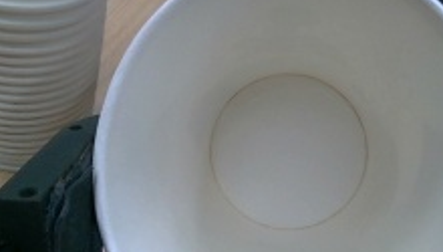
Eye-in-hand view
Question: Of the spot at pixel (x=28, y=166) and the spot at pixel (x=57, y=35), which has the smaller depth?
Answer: The spot at pixel (x=28, y=166).

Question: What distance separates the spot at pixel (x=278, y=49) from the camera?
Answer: About 4.3 in.

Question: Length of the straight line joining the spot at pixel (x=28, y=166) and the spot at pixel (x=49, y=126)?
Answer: About 5.6 in.

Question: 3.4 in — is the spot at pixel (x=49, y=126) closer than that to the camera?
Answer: Nope.

